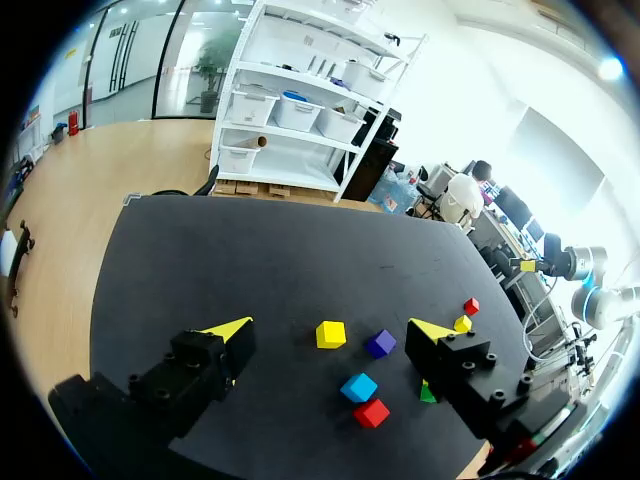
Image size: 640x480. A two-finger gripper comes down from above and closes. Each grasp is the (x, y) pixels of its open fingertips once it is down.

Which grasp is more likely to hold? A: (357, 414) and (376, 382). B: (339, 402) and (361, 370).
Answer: B

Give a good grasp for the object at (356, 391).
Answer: [[337, 409], [368, 368]]

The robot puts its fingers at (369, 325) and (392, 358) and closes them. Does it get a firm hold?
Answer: Yes

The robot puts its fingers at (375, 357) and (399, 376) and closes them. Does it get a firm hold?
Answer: No

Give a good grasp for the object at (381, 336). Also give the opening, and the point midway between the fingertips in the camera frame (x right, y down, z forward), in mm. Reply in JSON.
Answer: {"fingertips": [[366, 334], [388, 356]], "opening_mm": 53, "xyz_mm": [73, 157, 294]}

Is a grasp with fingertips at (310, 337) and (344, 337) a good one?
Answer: Yes

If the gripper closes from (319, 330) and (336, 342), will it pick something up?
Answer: No

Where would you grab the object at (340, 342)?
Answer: [[311, 324], [344, 348]]

